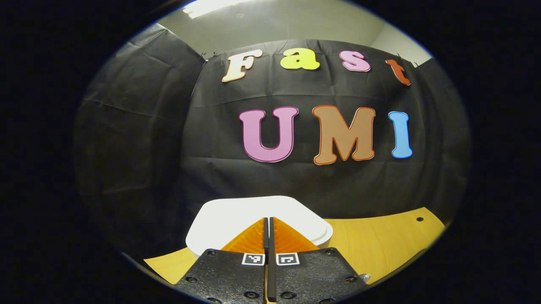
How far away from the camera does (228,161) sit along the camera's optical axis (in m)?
0.718

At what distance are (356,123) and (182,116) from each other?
982 millimetres

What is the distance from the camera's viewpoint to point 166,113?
21.06 inches

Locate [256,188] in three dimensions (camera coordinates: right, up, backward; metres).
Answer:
(-0.076, -0.216, -0.697)

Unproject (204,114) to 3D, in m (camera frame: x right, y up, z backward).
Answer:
(-0.420, 0.282, -0.743)

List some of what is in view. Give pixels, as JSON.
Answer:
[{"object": "white garbage bin", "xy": [236, 215]}, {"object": "desk", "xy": [380, 240]}]

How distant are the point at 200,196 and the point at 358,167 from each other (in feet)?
3.149

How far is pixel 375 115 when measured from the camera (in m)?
0.478

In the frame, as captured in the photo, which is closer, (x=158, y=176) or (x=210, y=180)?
(x=158, y=176)

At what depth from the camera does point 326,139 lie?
0.560m

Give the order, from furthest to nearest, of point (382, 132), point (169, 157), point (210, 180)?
point (210, 180) > point (169, 157) > point (382, 132)

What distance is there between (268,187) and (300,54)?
0.908m

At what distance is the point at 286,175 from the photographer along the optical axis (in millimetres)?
641

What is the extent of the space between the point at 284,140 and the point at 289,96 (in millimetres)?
261

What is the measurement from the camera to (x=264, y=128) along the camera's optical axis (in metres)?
0.655

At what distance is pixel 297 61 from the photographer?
23.16 inches

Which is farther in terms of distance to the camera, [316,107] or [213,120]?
[213,120]

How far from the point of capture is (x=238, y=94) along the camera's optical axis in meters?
0.689
